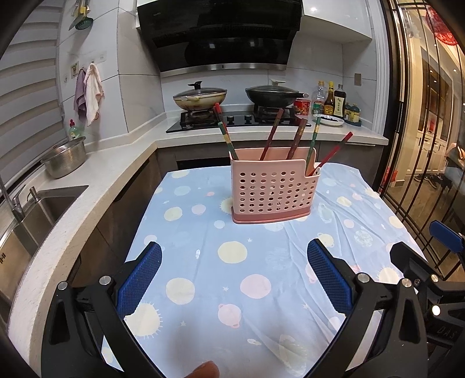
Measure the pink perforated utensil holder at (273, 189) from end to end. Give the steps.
Actual span ≈ 15.8 cm
Edges: (275, 147), (276, 221)
Apparent span = √((276 - 275)² + (221 - 147)²) = 74 px
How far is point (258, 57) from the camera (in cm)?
94.0
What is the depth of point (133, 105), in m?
0.741
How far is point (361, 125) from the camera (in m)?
0.960
